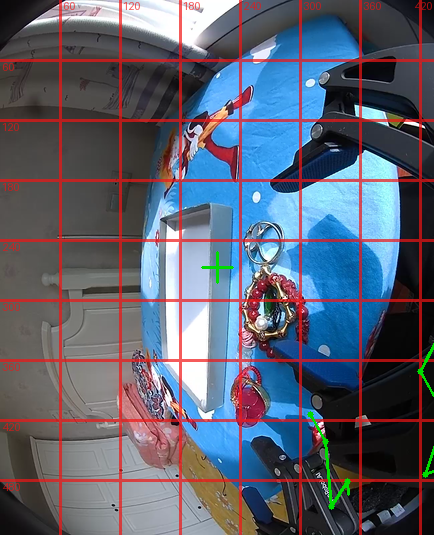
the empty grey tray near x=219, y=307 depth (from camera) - 24 cm.
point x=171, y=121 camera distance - 44 cm.
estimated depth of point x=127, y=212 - 82 cm.
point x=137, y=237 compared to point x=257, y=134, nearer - Point x=257, y=134.
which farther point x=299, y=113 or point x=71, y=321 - Point x=71, y=321.
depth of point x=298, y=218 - 17 cm.
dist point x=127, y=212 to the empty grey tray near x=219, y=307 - 76 cm.
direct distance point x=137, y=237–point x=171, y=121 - 51 cm.
